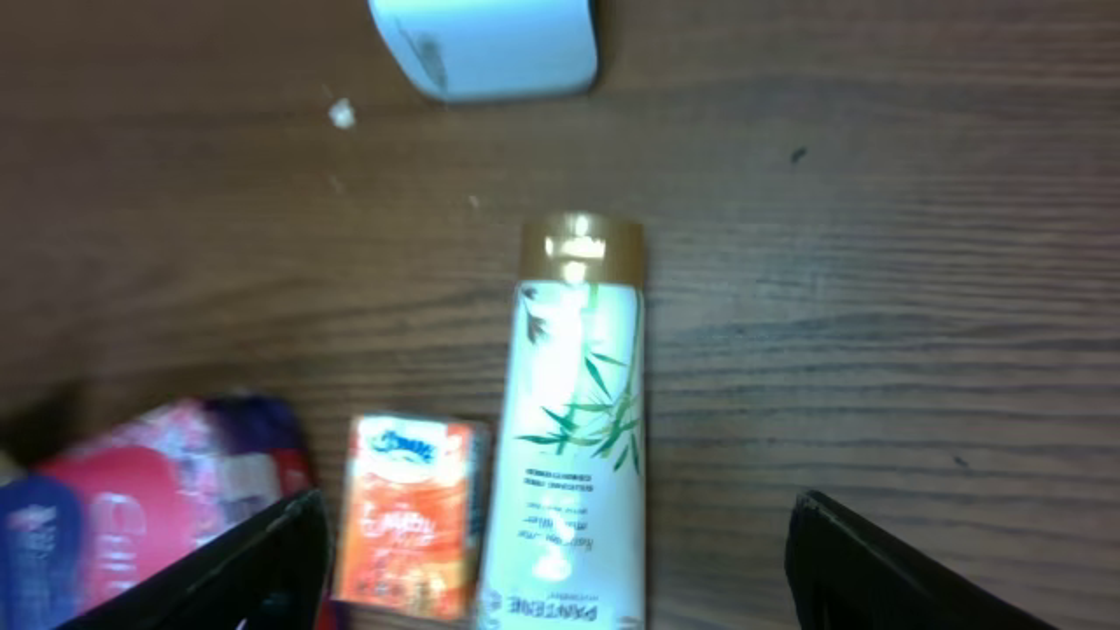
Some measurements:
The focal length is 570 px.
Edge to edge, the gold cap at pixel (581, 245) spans 26 millimeters.
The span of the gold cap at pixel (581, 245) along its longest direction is 47 millimeters.
